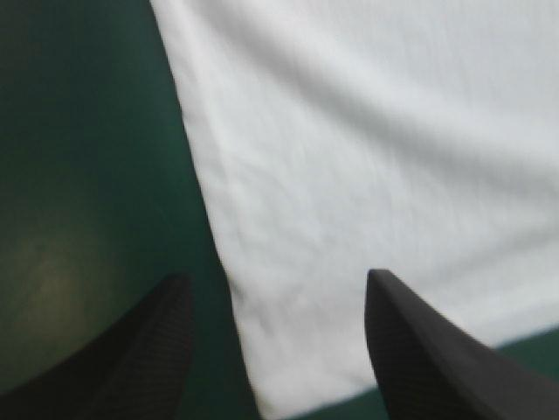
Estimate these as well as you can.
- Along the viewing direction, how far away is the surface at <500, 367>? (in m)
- 0.072 m
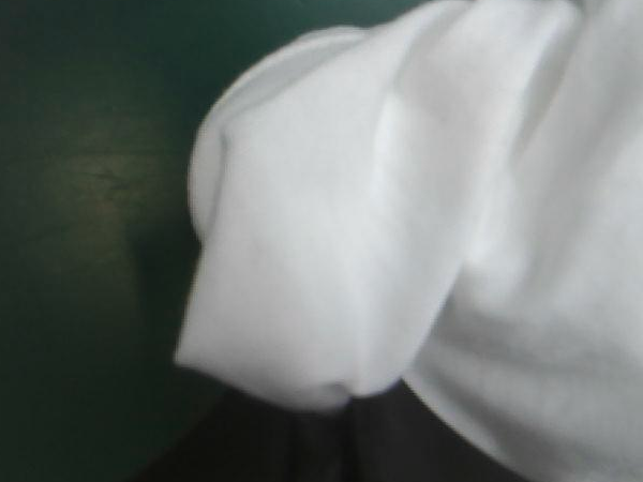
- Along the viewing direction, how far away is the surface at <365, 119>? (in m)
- 0.111 m
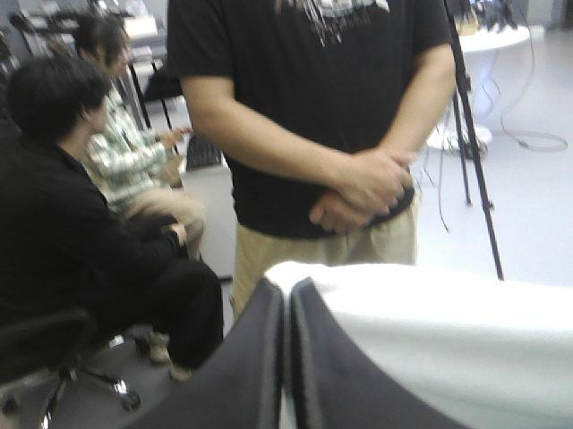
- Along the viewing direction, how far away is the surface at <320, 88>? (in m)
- 0.659 m
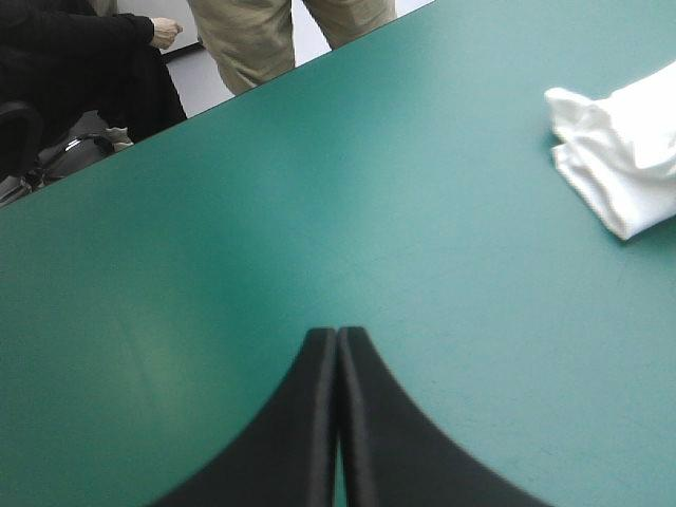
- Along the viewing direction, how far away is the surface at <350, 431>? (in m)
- 0.082 m
